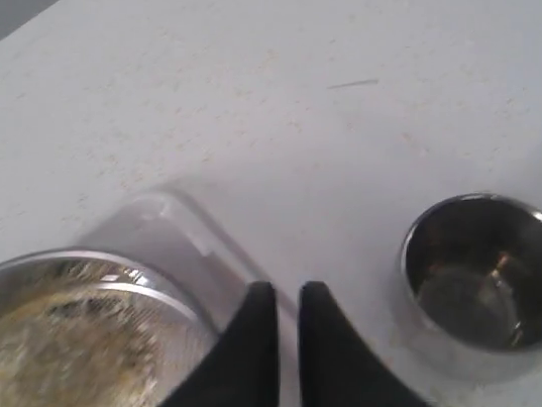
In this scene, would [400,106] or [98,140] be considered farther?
[98,140]

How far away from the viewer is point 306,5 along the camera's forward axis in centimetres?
38.6

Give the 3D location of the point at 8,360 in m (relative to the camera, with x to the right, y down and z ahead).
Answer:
(-0.149, 0.089, 0.291)

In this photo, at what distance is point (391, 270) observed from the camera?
0.276 metres

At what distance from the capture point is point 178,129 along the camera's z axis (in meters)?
0.350

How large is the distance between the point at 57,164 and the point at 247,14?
18.5 centimetres

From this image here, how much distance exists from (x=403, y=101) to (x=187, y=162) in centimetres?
15.0

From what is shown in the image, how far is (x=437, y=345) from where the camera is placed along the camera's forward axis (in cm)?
24.4

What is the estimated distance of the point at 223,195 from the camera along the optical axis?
12.54 inches

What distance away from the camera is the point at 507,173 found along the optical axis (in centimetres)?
29.0

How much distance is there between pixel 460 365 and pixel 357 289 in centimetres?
16.5

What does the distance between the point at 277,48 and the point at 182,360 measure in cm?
32.0

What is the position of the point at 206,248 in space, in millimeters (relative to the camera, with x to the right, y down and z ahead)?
(-39, 28, 304)

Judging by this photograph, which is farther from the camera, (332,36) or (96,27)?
(96,27)

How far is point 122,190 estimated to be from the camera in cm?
33.5

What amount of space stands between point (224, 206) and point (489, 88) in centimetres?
18.7

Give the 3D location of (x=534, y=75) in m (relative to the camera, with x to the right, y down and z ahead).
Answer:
(0.170, -0.083, 0.319)

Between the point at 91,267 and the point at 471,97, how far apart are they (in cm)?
25.3

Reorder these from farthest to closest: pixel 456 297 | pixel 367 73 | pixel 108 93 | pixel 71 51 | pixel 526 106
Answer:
pixel 71 51 → pixel 108 93 → pixel 367 73 → pixel 526 106 → pixel 456 297

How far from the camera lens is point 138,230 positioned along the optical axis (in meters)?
0.319

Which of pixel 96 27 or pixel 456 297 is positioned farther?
pixel 96 27

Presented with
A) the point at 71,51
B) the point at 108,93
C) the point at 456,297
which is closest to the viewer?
the point at 456,297

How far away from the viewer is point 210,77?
0.369 meters
